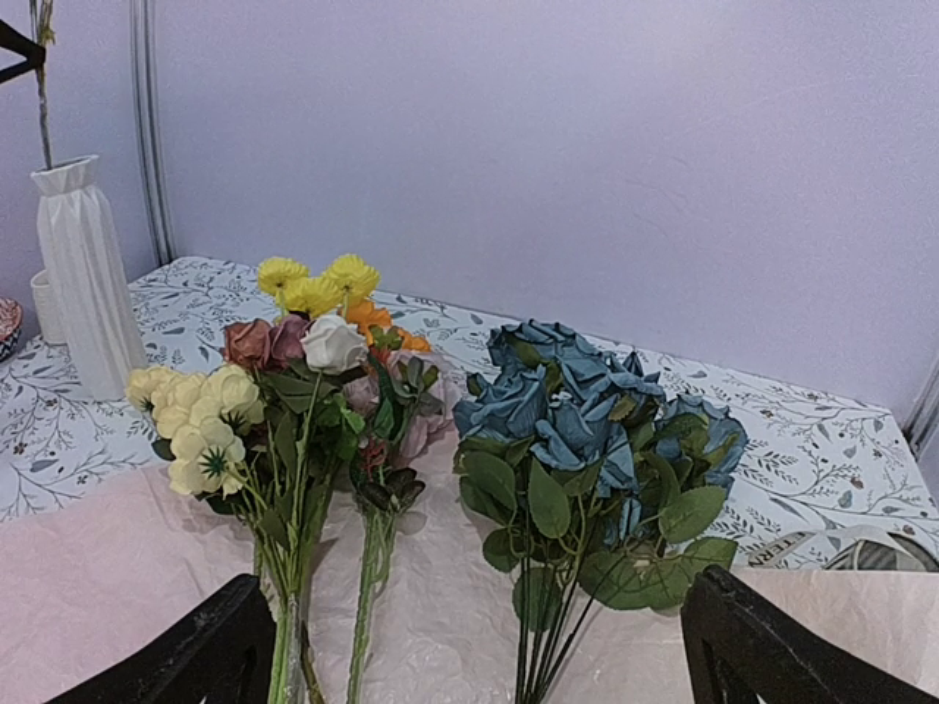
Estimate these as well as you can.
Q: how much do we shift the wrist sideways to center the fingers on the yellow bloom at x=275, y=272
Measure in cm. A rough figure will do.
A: left: 19 cm
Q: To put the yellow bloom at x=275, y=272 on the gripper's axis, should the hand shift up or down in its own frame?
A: down
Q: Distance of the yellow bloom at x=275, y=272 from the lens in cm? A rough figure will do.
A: 44 cm
